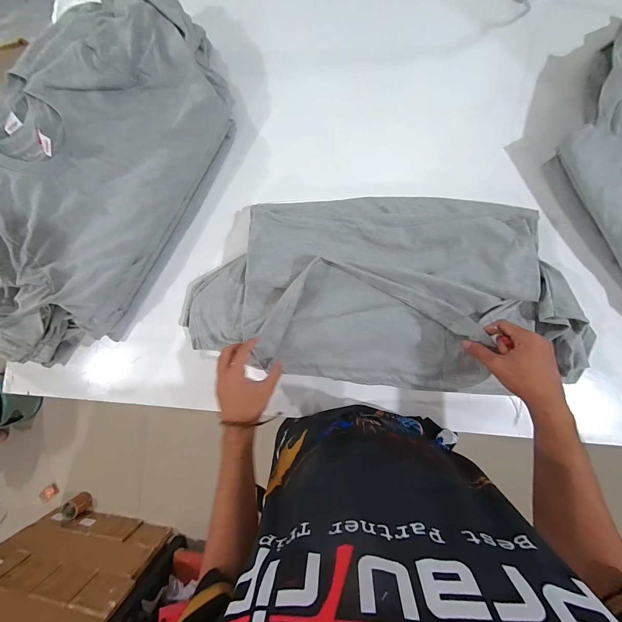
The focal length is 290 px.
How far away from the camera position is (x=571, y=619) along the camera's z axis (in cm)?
19.1

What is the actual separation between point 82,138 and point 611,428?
3.578 ft

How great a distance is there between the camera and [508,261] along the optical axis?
49.4 cm

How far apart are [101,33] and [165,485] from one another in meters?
1.678

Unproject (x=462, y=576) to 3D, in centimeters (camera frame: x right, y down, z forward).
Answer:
(10.4, 18.5, 21.6)

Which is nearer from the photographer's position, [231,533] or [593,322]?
[231,533]

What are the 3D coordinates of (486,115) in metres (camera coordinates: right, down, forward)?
(0.350, -0.397, 0.595)

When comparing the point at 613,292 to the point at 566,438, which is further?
the point at 613,292

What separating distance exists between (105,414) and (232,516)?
1387mm

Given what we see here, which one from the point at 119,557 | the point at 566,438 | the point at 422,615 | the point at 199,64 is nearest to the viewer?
the point at 422,615

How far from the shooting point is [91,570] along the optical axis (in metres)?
1.131

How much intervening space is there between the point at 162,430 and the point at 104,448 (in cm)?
29.3

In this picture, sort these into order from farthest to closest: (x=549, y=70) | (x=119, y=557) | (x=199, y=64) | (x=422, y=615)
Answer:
1. (x=119, y=557)
2. (x=549, y=70)
3. (x=199, y=64)
4. (x=422, y=615)

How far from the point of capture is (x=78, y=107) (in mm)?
475

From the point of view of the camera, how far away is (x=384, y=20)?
2.203ft

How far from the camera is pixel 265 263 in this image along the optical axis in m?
0.520

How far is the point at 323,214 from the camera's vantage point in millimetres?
560

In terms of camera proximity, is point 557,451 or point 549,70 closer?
point 557,451

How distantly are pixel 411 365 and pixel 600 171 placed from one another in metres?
0.445

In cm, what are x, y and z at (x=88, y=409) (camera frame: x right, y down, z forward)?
(-112.0, 48.9, 143.4)

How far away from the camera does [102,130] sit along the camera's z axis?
49.7 cm

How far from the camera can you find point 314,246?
1.791 feet

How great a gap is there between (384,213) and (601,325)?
433 millimetres
